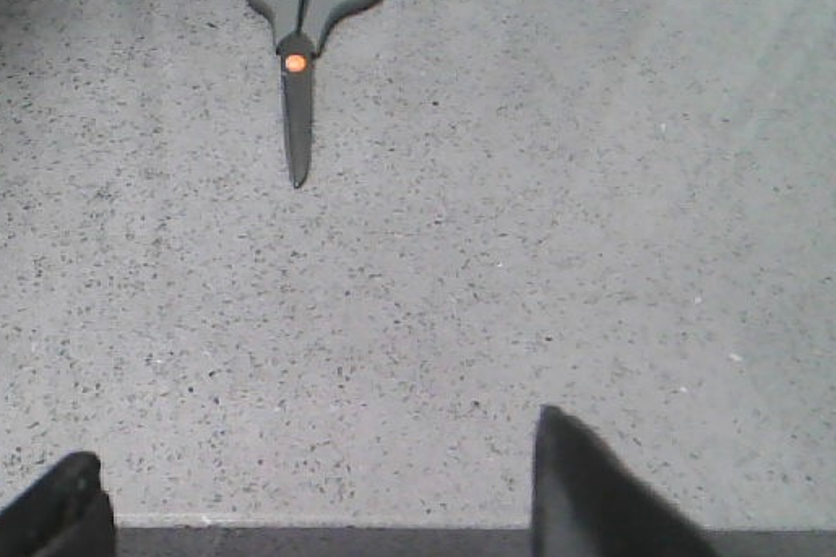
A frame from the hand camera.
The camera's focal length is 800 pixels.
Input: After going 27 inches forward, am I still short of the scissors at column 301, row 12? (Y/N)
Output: N
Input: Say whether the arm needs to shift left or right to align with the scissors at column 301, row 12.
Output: left
